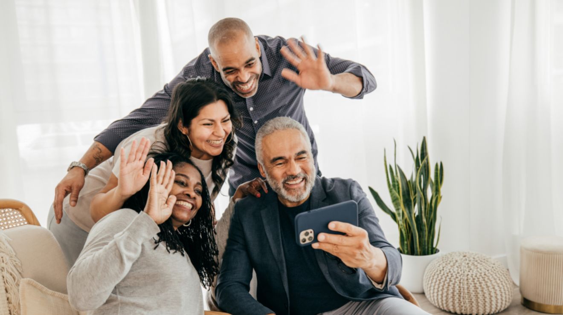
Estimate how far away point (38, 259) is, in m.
1.834
